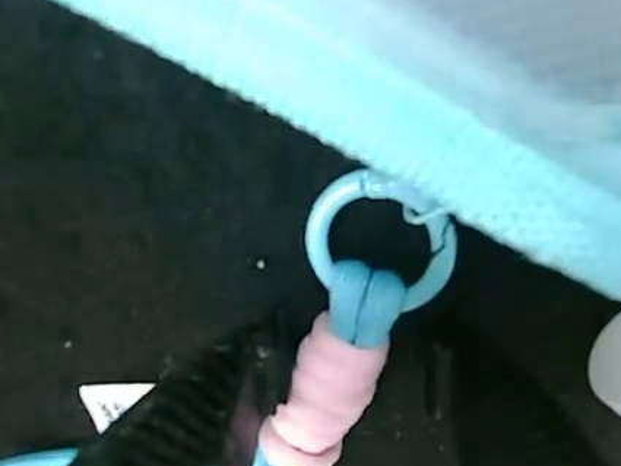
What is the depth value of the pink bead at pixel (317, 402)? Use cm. Approx. 12.4 centimetres.
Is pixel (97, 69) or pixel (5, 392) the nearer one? Pixel (97, 69).
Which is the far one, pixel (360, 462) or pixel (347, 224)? Pixel (360, 462).
